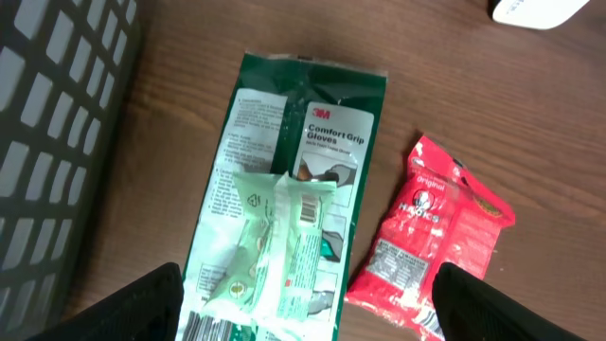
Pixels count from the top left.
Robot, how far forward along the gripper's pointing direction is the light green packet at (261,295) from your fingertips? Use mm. 85 mm
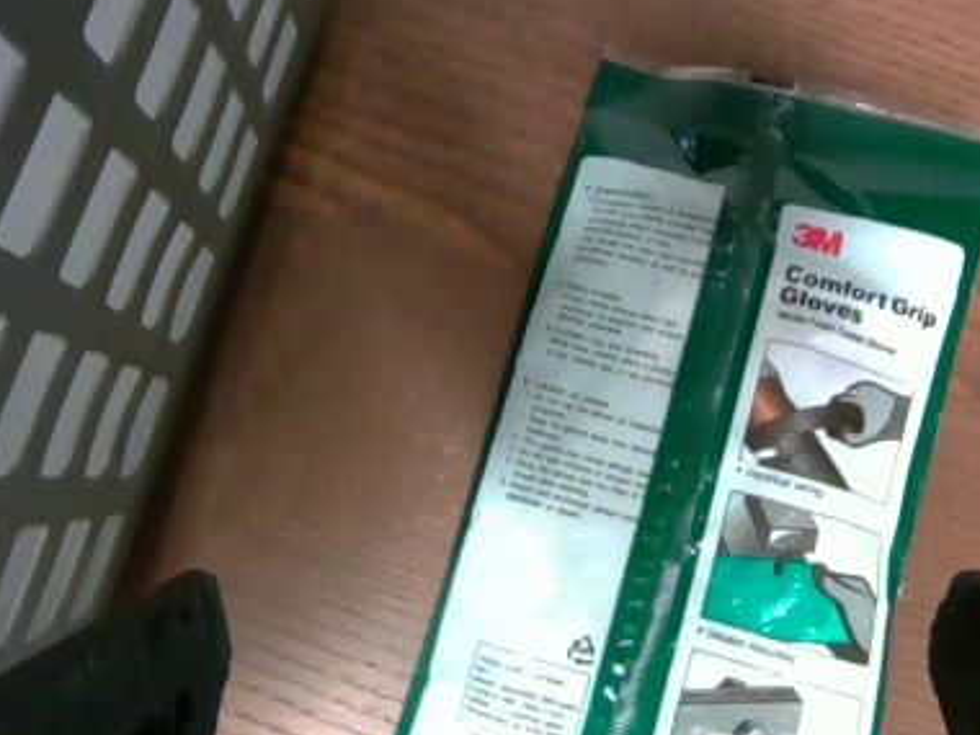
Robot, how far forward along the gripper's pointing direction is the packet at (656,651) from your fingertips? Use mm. 106 mm
